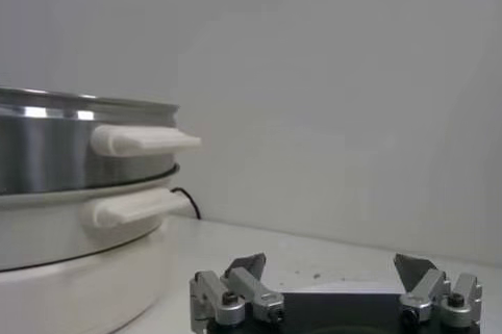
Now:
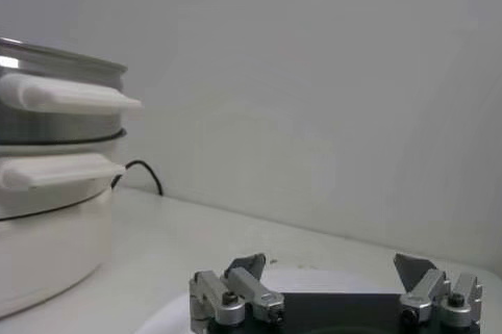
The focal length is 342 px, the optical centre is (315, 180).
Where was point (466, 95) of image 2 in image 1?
[487, 104]
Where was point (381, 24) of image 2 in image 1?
[401, 44]
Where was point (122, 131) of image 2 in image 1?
[176, 165]
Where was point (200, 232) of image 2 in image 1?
[243, 252]
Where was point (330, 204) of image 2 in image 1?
[362, 217]
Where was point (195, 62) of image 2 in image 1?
[225, 92]
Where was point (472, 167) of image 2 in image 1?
[499, 172]
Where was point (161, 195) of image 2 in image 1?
[199, 219]
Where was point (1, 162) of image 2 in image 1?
[95, 204]
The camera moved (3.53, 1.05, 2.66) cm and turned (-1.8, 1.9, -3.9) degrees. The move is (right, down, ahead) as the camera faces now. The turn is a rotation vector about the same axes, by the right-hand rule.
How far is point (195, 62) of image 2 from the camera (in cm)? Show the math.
Same point in image 1: (225, 92)
Lens distortion: small
Corrected for the turn = (225, 92) rotated by (1.8, -1.9, 3.9) degrees = (219, 73)
Parallax in x = 219 − 195 = 24 px
Pixels from centre = 219 − 315 = -96 px
Depth = (focal length × move right − pixels from centre × move ahead) ÷ parallax = (342 × 3.53 − (-96) × 2.66) ÷ 24 = (1207.26 − (-255.36)) ÷ 24 = 1462.62 ÷ 24 = 60.9 cm
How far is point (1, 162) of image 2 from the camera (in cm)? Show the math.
Same point in image 1: (95, 204)
Lens distortion: small
Corrected for the turn = (95, 204) rotated by (1.8, -1.9, 3.9) degrees = (78, 178)
Parallax in x = 78 − 1 = 77 px
Pixels from centre = 78 − 315 = -237 px
Depth = (focal length × move right − pixels from centre × move ahead) ÷ parallax = (342 × 3.53 − (-237) × 2.66) ÷ 77 = (1207.26 − (-630.42)) ÷ 77 = 1837.68 ÷ 77 = 23.9 cm
